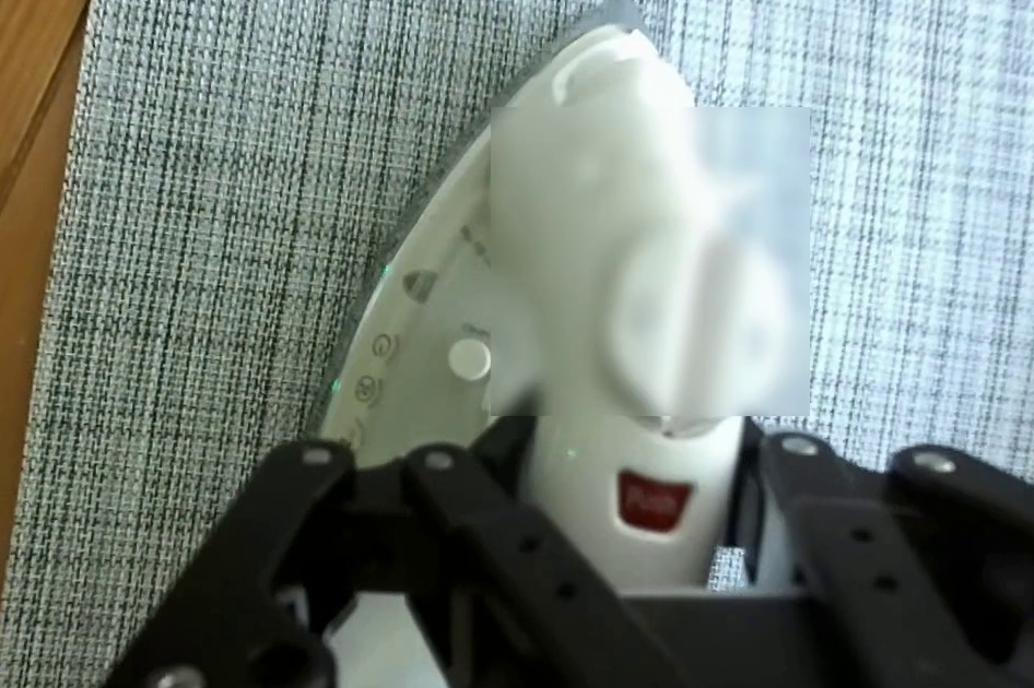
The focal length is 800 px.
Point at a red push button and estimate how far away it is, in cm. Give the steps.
Pixel: (653, 501)
Opposite edges: (618, 496), (683, 510)
Apparent span = sqrt((683 - 618)^2 + (510 - 496)^2) = 66 px
Real span: about 1.1 cm
Distance = focal length * real span / apparent span = 800 * 1.1 / 66 = 13.3 cm
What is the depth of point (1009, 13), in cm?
26.6
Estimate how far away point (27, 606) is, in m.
0.225
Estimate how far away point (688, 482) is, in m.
0.129
